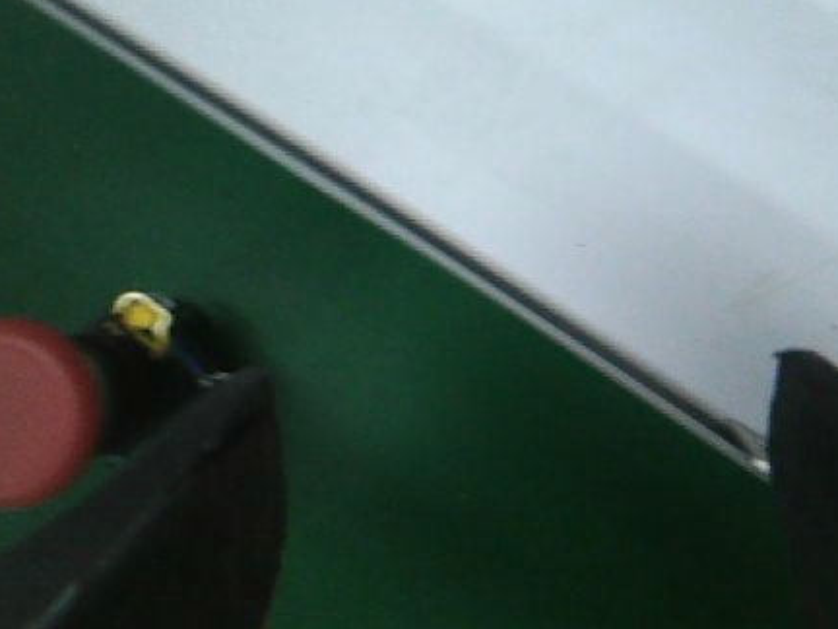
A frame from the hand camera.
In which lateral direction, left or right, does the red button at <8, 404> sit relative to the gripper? Left.
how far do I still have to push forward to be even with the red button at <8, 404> 6.5 cm.
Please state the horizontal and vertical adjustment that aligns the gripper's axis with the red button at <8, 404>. 10.4 cm left and 3.9 cm down.
